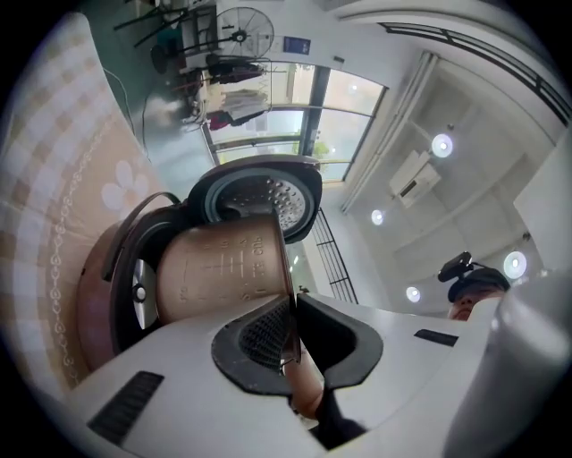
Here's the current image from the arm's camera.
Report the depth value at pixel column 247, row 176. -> Roughly 8 inches.
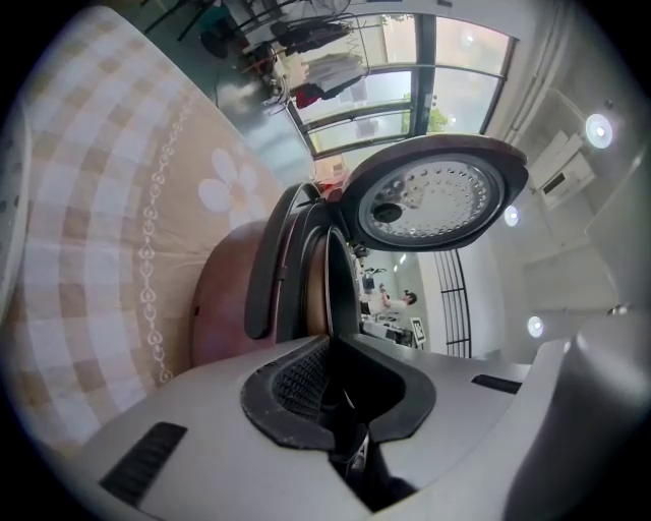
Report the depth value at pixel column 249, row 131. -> Roughly 51 inches.
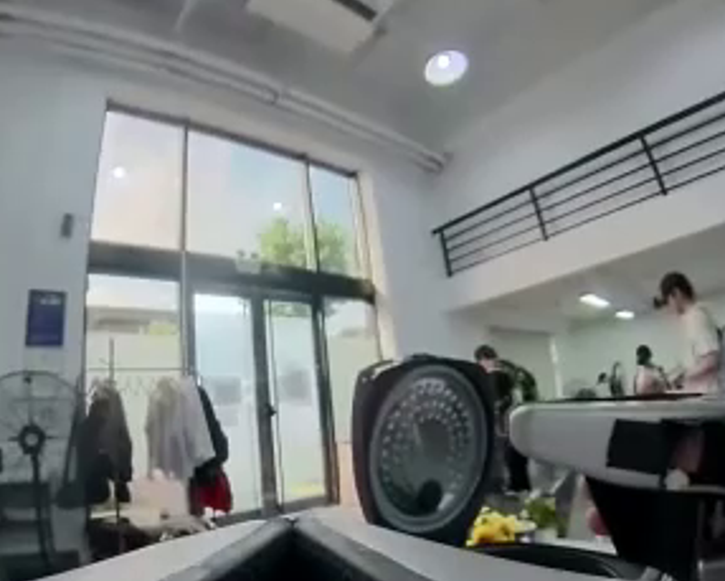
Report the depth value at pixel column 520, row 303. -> Roughly 221 inches.
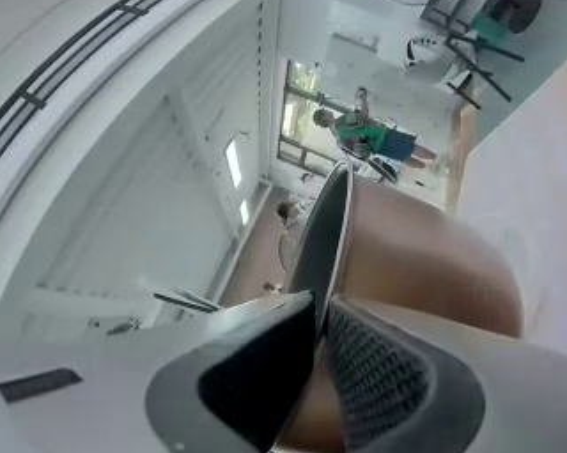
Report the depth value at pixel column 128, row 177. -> Roughly 89 inches.
